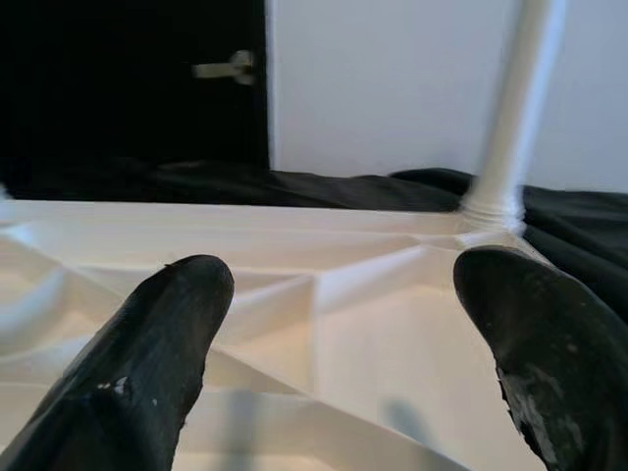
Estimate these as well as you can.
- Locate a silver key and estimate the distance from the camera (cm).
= not in this picture
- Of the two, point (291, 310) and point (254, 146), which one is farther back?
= point (254, 146)
